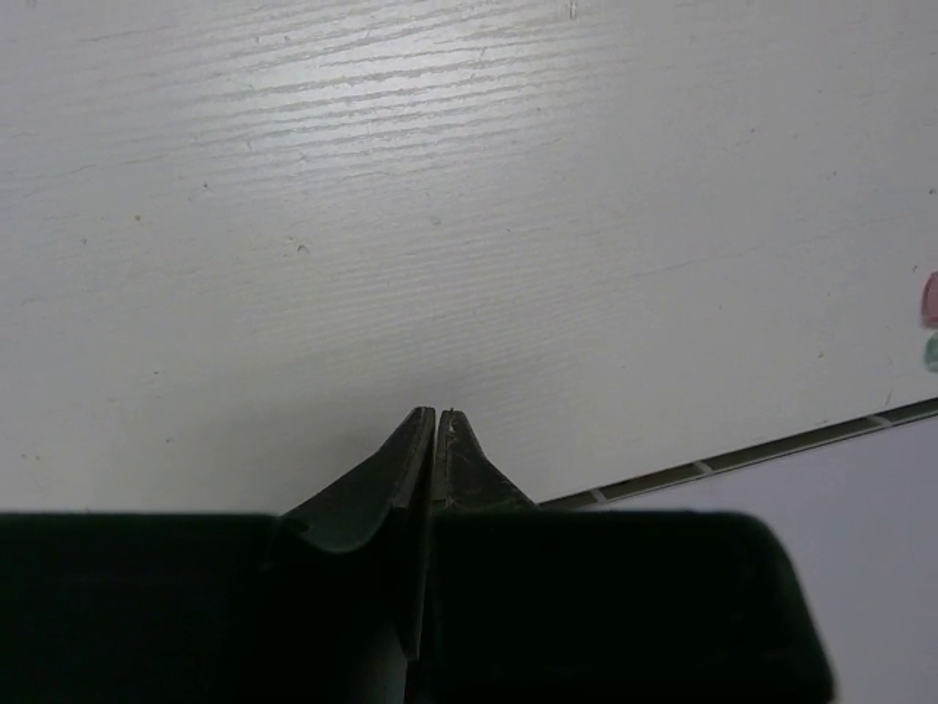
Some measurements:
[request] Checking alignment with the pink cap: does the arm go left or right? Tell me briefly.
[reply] From what I can see, right.
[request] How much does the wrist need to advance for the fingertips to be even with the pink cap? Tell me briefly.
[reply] 11.2 cm ahead.
